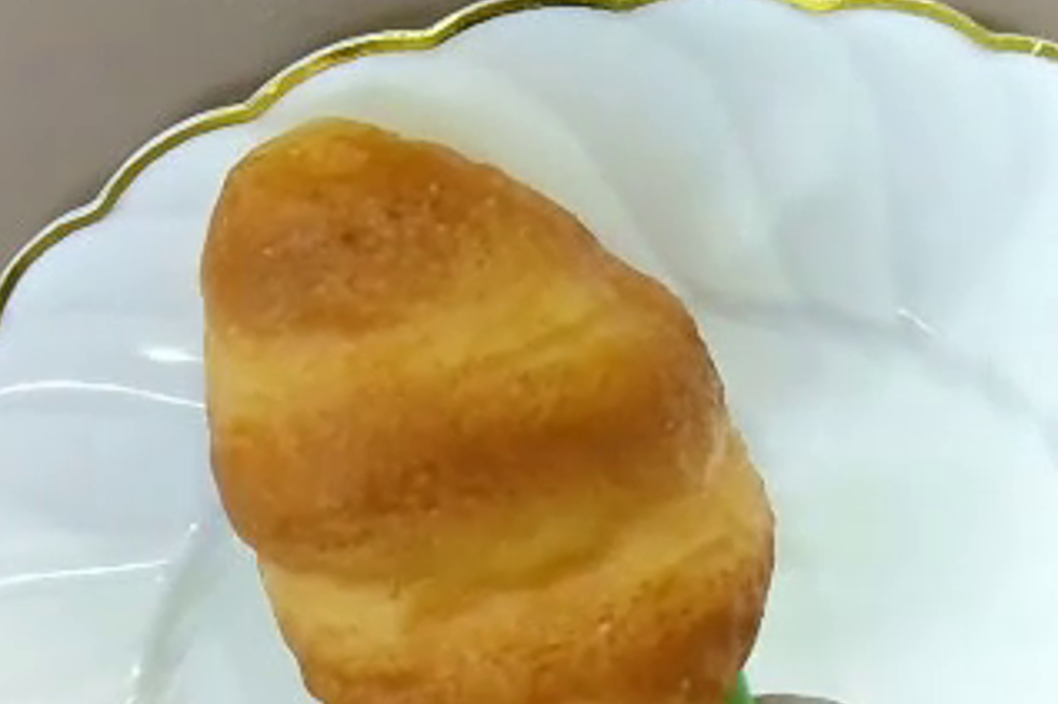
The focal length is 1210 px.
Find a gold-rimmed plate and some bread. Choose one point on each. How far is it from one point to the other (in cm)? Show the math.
Gold-rimmed plate: pixel (1042, 395), depth: about 13.9 cm
Bread: pixel (492, 528), depth: about 10.4 cm
Difference in the image plane: about 7.0 cm
Depth difference = 13.9 - 10.4 = 3.5 cm
Distance = sqrt(difference in the image plane^2 + depth difference^2) = sqrt(7.0^2 + 3.5^2) = 7.8 cm
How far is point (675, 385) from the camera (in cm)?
10.9
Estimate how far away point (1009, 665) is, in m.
0.160
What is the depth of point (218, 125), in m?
0.123
